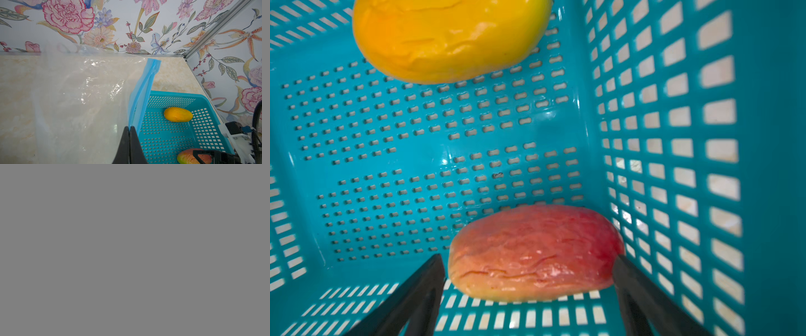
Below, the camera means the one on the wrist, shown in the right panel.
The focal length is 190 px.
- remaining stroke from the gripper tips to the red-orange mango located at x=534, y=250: 1.2 centimetres.
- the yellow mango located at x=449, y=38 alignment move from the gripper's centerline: Left 4.3 centimetres / up 9.7 centimetres.
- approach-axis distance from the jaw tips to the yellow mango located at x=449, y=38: 4.8 centimetres.
